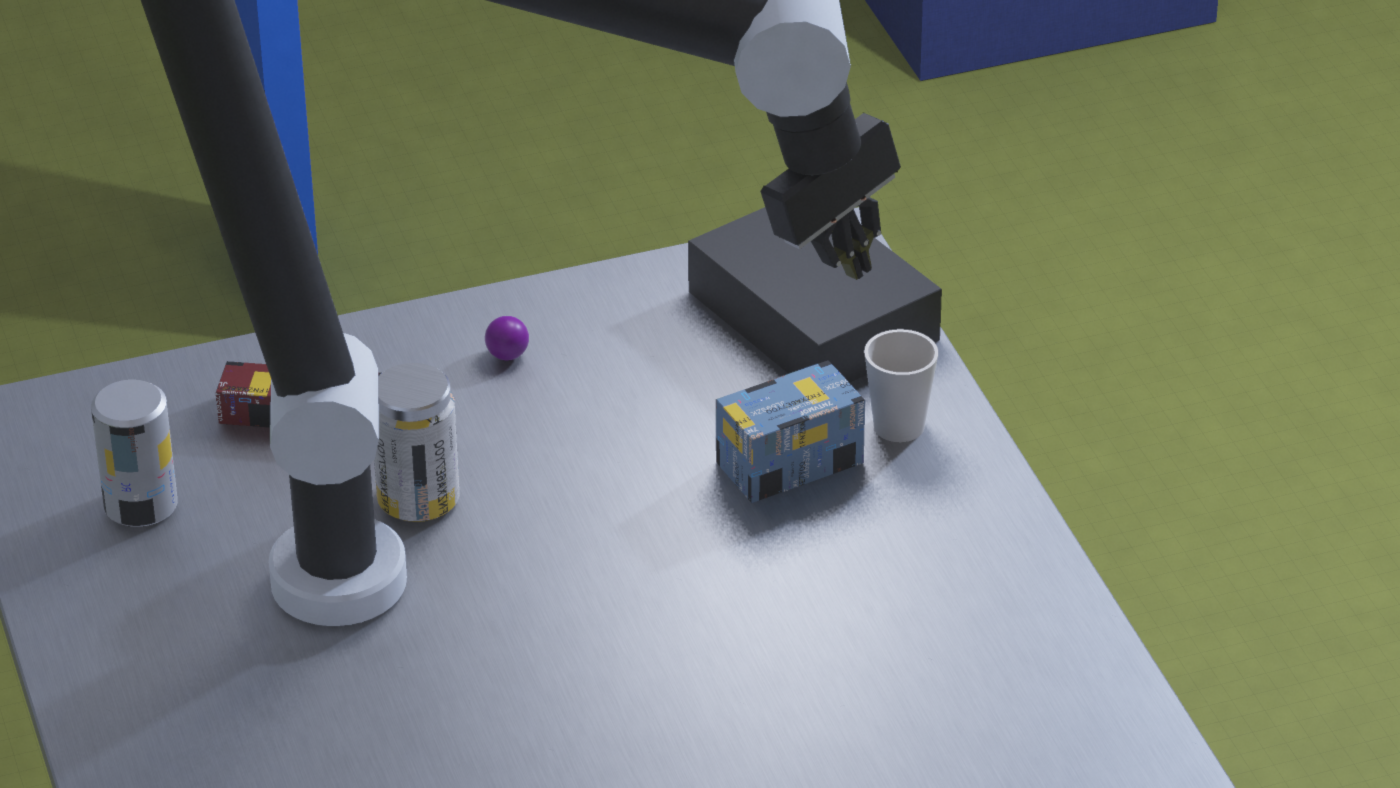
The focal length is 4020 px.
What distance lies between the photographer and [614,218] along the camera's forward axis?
5402 millimetres

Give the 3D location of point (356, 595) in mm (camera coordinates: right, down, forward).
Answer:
(-296, 173, 3463)

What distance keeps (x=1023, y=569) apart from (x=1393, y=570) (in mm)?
1405

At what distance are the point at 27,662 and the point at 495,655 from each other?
15.79 inches

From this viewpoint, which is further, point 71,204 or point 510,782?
point 71,204

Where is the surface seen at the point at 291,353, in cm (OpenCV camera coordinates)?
(-33.7, -3.3, 332.2)

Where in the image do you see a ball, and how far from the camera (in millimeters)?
(506,338), 3746 millimeters

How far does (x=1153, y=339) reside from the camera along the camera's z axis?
5.185 metres

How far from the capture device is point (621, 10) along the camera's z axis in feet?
10.302

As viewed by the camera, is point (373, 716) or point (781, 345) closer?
point (373, 716)

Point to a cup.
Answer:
(900, 382)

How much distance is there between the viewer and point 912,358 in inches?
144.66

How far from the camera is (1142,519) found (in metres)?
4.904

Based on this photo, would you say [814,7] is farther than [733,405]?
No

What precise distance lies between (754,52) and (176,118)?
2.559m

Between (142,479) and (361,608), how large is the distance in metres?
0.242

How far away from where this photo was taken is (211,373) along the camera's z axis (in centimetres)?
376.1

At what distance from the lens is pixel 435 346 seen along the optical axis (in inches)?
149.27

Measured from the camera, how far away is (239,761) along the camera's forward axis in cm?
335.0
